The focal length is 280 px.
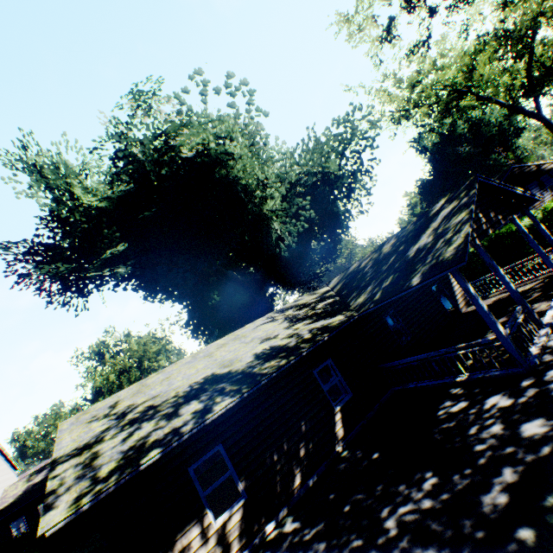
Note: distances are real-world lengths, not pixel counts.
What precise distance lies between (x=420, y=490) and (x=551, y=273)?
1413 cm

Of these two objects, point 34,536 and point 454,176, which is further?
point 454,176

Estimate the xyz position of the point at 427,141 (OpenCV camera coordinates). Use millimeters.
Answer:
(37592, -33715, 68938)

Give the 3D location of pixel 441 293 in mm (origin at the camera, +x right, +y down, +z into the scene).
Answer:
(11116, 1138, 18672)

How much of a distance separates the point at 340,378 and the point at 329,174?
60.3ft

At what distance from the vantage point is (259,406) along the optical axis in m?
8.94

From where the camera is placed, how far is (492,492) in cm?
507

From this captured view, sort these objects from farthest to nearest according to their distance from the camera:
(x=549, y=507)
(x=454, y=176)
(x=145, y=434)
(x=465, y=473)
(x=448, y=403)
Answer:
(x=454, y=176) → (x=448, y=403) → (x=145, y=434) → (x=465, y=473) → (x=549, y=507)

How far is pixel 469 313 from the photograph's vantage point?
50.6 ft

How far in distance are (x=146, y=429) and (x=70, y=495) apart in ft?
6.42

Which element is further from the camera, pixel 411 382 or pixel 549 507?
pixel 411 382

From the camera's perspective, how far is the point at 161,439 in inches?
265

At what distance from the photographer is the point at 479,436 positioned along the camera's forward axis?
21.4 feet

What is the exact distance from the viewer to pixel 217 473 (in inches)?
564

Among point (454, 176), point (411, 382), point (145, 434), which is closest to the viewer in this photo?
point (145, 434)

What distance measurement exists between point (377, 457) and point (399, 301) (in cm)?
822

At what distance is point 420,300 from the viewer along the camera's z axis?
1514 cm

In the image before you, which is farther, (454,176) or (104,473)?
(454,176)

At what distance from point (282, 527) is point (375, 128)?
22.5 m

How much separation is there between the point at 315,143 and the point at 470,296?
18.1 meters

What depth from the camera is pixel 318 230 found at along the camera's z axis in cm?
2652

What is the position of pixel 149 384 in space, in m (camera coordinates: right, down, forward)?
(-5.14, 4.40, 11.23)

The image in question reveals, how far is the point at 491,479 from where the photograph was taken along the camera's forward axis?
17.5 feet
